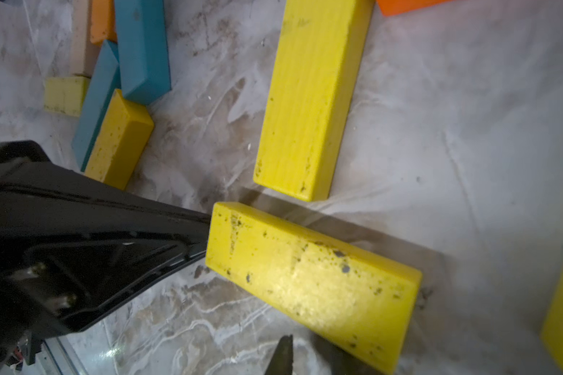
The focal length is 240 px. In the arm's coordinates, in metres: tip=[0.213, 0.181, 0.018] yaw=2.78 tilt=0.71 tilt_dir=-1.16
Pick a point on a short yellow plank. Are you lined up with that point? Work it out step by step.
Short yellow plank: at (64, 89)
Where the gripper would land if lowered straight down: (321, 343)
Offset right in the image ≈ -0.232 m
Offset up in the image ≈ 0.145 m
Image right, in the arm's axes = (cos(yaw), sin(yaw)) = (cos(2.78), sin(2.78)) = (-0.935, 0.354)
Image up, in the arm's axes = (-sin(yaw), cos(yaw)) = (-0.354, -0.935)
Move = offset right * image right + offset up * image up = -0.232 * (-0.935, 0.354) + 0.145 * (-0.354, -0.935) = (0.166, -0.218) m
Target = tip + move = (0.213, 0.181) + (0.166, -0.218) = (0.379, -0.037) m
Length of the move = sqrt(0.166^2 + (-0.218)^2) = 0.274 m
Lined up (within 0.02 m)? 0.274 >= 0.02, so no
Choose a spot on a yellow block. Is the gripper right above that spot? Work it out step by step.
Yellow block: at (128, 124)
Where the gripper would land if lowered straight down: (321, 343)
Offset right in the image ≈ -0.125 m
Offset up in the image ≈ 0.100 m
Image right, in the arm's axes = (cos(yaw), sin(yaw)) = (cos(2.78), sin(2.78)) = (-0.935, 0.354)
Image up, in the arm's axes = (-sin(yaw), cos(yaw)) = (-0.354, -0.935)
Move = offset right * image right + offset up * image up = -0.125 * (-0.935, 0.354) + 0.100 * (-0.354, -0.935) = (0.081, -0.138) m
Target = tip + move = (0.213, 0.181) + (0.081, -0.138) = (0.294, 0.043) m
Length of the move = sqrt(0.081^2 + (-0.138)^2) = 0.160 m
Lined up (within 0.02 m)? 0.160 >= 0.02, so no
